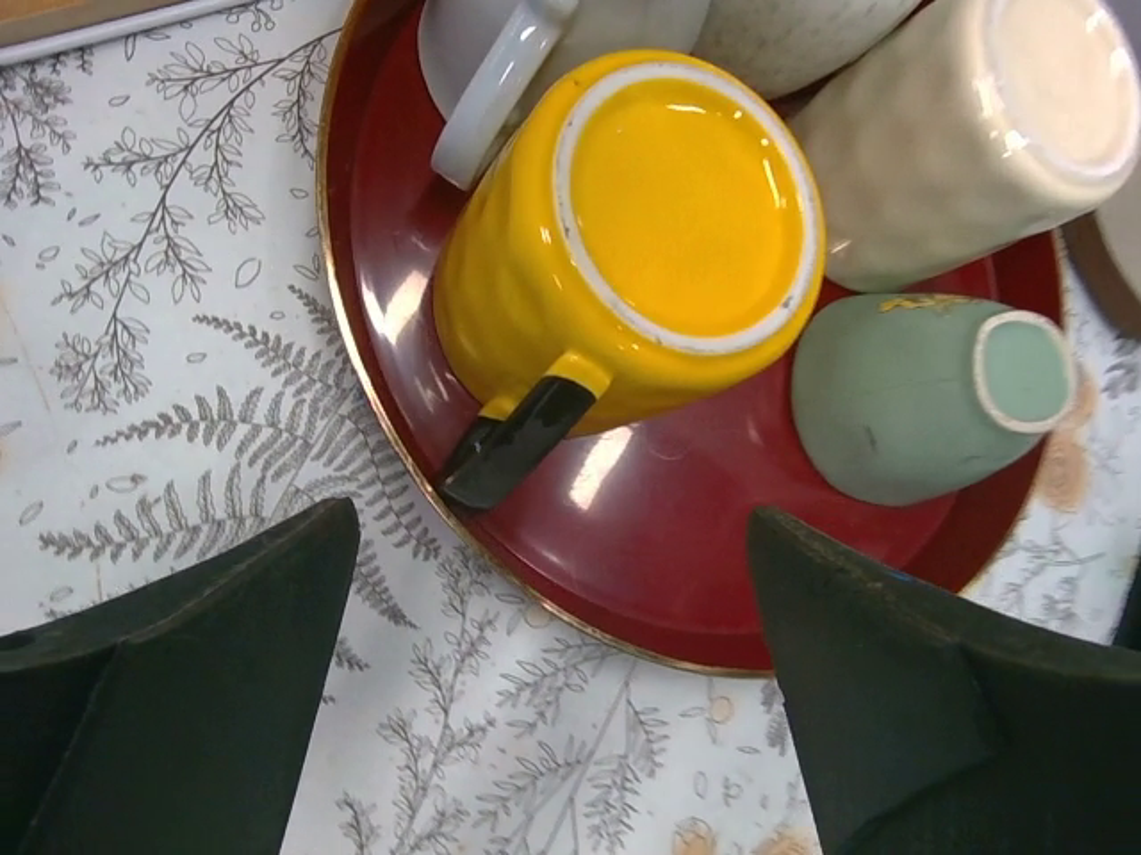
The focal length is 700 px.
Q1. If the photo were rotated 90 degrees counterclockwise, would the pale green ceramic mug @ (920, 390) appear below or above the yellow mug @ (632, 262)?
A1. above

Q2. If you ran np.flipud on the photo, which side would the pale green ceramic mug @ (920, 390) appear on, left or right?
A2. right

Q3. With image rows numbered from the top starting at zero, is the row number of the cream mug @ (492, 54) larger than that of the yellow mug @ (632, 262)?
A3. no

